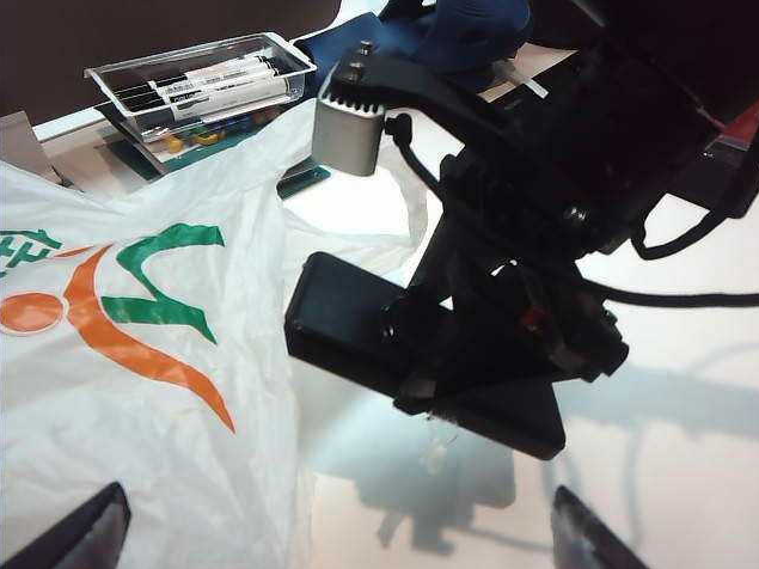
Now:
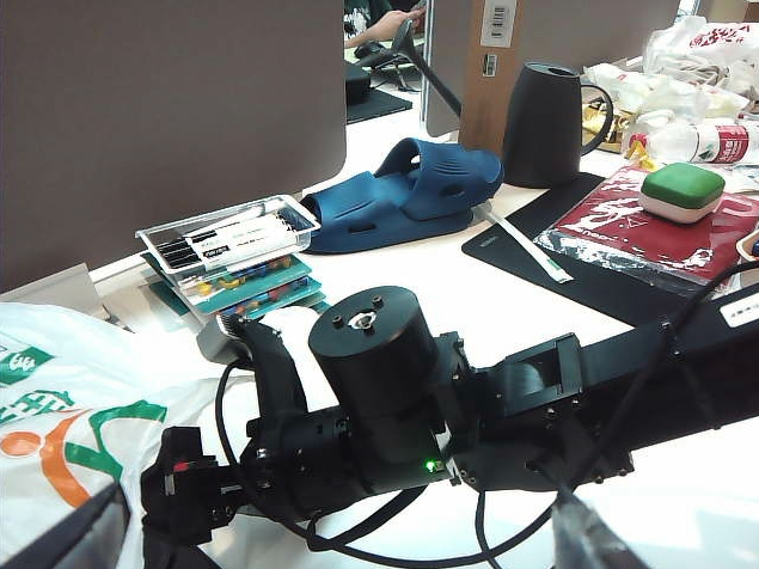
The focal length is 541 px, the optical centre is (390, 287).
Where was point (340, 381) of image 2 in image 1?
moved
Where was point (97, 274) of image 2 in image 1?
[43, 130]
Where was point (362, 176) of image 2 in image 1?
[364, 17]
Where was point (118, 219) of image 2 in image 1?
[63, 57]
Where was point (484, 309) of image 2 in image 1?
hidden
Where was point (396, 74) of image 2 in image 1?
out of view
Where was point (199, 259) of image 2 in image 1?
[165, 105]
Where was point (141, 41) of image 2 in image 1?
out of view
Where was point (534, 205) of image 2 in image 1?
[564, 64]
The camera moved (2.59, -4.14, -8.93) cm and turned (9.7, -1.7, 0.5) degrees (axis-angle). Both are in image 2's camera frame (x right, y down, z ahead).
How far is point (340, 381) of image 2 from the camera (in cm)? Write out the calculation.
In image 1: it moved, so can't triangulate
Depth: about 26.4 cm
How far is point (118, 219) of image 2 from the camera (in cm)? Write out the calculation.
In image 1: (63, 57)
Lens distortion: small
With the camera's turn undone = (63, 57) rotated by (-9.7, 1.7, -0.5) degrees = (100, 164)
Parallax in y = 164 - 219 = -55 px
Pixels from centre = 164 - 287 = -123 px
Depth = (focal length * move down - pixels from centre * move ahead) / parallax = (541 * (-4.14) - (-123) * (-8.93)) / (-55) = (-2239.74 - 1098.39) / (-55) = -3338.13 / (-55) = 60.7 cm
